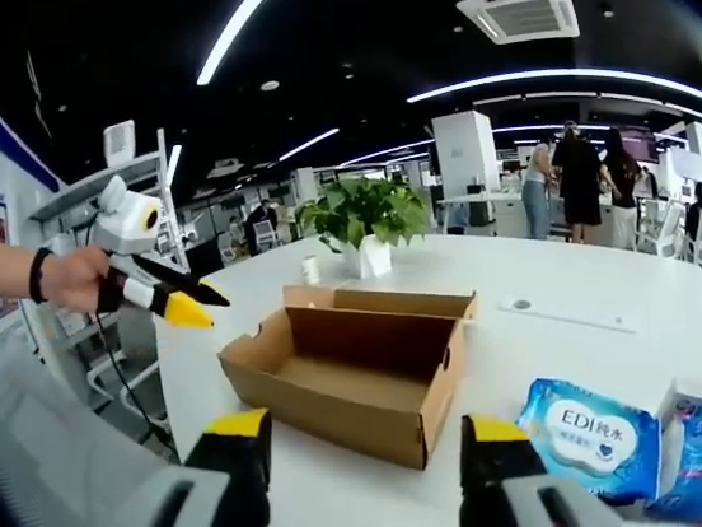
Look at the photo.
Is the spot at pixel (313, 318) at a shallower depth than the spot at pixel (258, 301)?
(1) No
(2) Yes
(2)
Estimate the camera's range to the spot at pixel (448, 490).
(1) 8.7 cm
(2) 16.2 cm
(2)
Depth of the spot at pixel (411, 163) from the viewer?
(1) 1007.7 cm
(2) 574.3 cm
(2)
